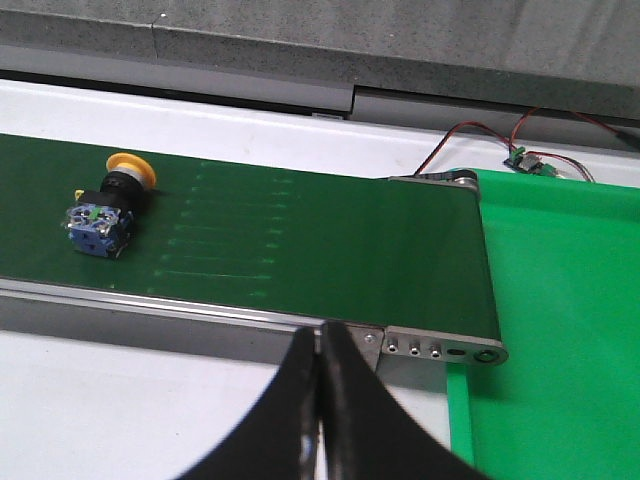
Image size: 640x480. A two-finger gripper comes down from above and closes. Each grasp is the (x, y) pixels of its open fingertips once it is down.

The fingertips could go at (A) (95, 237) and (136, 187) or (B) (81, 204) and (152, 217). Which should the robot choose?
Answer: B

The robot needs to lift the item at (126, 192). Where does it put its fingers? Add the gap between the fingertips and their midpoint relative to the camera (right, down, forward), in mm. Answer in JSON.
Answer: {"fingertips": [[73, 202], [160, 222]], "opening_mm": 70, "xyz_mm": [-150, -12, 371]}

